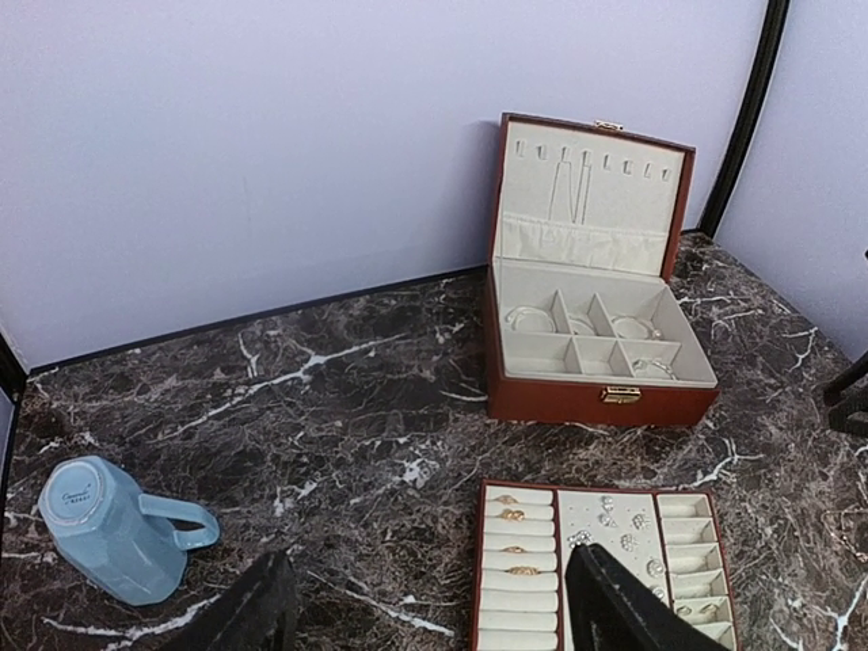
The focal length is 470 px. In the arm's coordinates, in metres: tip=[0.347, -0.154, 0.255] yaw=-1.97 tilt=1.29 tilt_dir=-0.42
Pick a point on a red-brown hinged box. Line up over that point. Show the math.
Red-brown hinged box: at (592, 342)
Going straight down, the gripper lands: below the picture
Gap right in the picture ≈ 0.188 m
Gap up in the picture ≈ 0.314 m
Picture right, in the arm's axes = (cos(yaw), sin(yaw)) = (cos(-1.97), sin(-1.97)) = (-0.389, -0.921)
Picture up, in the arm's axes = (-sin(yaw), cos(yaw)) = (0.921, -0.389)
Move = gap right × picture right + gap up × picture up = 0.188 × (-0.389, -0.921) + 0.314 × (0.921, -0.389) = (0.216, -0.295) m
Target = tip + move = (0.347, -0.154) + (0.216, -0.295) = (0.563, -0.449) m
Length of the move = √(0.216² + (-0.295)²) = 0.366 m
Lined up before the move (within 0.02 m)? 0.366 ≥ 0.02, so no
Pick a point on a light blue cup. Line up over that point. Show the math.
Light blue cup: at (110, 528)
Going straight down, the gripper lands: below the picture
Gap right in the picture ≈ -0.182 m
Gap up in the picture ≈ 0.053 m
Picture right, in the arm's axes = (cos(yaw), sin(yaw)) = (cos(-1.97), sin(-1.97)) = (-0.389, -0.921)
Picture up, in the arm's axes = (-sin(yaw), cos(yaw)) = (0.921, -0.389)
Move = gap right × picture right + gap up × picture up = -0.182 × (-0.389, -0.921) + 0.053 × (0.921, -0.389) = (0.120, 0.147) m
Target = tip + move = (0.347, -0.154) + (0.120, 0.147) = (0.467, -0.007) m
Length of the move = √(0.120² + 0.147²) = 0.190 m
Lined up before the move (within 0.02 m)? 0.190 ≥ 0.02, so no
